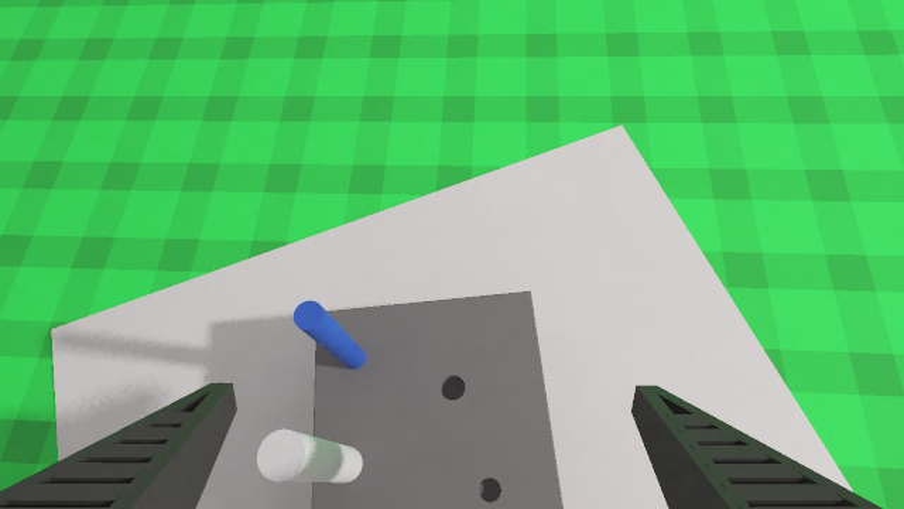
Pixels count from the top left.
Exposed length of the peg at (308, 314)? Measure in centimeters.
5.2 centimetres
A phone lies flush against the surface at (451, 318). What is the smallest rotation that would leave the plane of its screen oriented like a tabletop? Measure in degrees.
0°
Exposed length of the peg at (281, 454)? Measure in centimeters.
5.9 centimetres
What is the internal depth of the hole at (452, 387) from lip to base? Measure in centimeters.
0.6 centimetres
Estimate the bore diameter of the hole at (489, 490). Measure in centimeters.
0.7 centimetres
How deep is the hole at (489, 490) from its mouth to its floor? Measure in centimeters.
0.4 centimetres
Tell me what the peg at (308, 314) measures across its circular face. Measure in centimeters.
0.8 centimetres
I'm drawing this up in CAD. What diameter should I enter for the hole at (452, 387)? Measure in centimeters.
0.9 centimetres
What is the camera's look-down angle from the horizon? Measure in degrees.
66°
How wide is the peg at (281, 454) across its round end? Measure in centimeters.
1.1 centimetres
